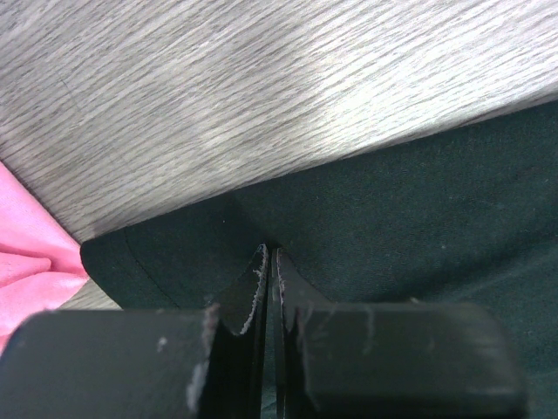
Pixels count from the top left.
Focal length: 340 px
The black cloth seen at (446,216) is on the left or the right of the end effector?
right

